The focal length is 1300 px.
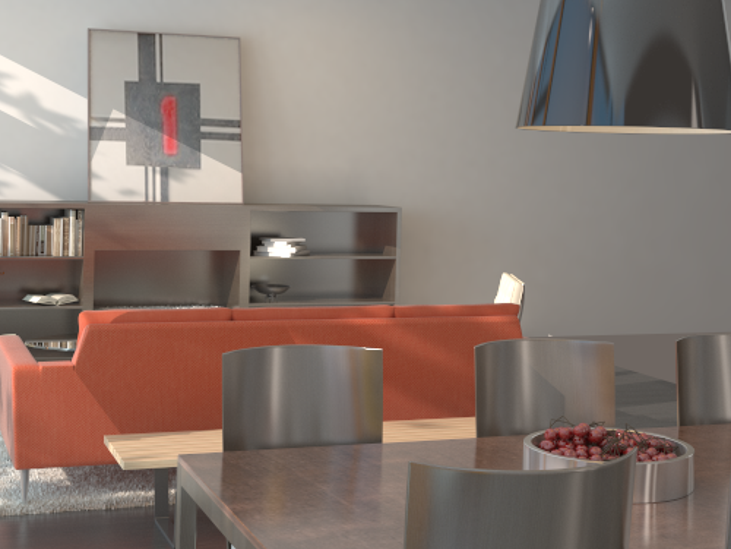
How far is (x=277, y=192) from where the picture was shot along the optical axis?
10704 mm

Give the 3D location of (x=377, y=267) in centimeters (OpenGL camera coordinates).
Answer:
(10, 6, -1077)

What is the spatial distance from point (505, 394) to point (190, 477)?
1.10 m

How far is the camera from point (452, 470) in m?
2.32

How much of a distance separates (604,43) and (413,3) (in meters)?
8.15

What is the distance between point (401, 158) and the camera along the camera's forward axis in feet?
36.2

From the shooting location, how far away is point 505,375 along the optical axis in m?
4.02

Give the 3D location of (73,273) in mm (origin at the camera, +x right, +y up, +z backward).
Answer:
(-2246, 16, -10057)

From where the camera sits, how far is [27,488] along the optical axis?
5.58 m

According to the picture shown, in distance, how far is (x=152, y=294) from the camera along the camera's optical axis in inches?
384

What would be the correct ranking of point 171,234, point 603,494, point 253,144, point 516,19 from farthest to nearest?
point 516,19
point 253,144
point 171,234
point 603,494

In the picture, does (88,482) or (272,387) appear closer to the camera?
(272,387)

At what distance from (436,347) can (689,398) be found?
195 centimetres

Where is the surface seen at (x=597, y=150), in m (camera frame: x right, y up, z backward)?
(2.10, 1.13, -11.68)

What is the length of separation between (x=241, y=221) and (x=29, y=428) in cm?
458

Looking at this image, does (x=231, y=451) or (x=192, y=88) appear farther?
(x=192, y=88)

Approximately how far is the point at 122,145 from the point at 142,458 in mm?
5308

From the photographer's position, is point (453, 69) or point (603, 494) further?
point (453, 69)

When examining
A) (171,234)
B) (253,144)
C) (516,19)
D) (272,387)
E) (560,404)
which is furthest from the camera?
(516,19)

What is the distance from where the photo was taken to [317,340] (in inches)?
229

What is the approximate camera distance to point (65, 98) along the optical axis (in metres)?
10.1

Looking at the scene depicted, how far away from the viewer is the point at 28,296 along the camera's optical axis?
967 cm

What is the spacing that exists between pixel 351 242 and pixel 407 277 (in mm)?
666
